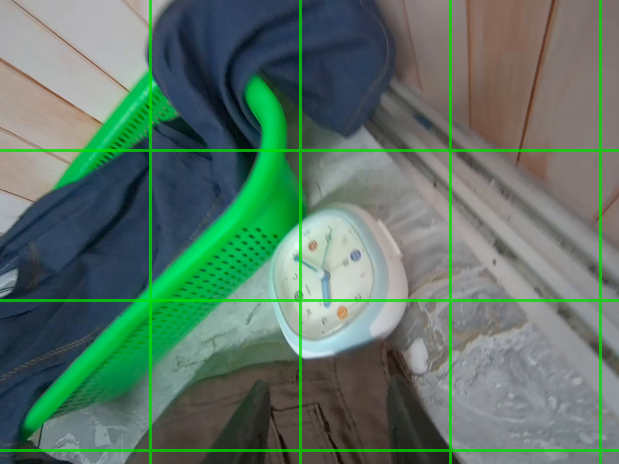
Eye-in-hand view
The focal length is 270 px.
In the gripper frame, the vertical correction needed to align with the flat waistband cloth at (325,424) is 8.0 centimeters down.
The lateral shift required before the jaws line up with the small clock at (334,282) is 0.8 centimeters to the right.
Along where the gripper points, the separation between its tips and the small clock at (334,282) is 9.4 centimeters.
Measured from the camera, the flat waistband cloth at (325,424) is 16.4 centimeters away.
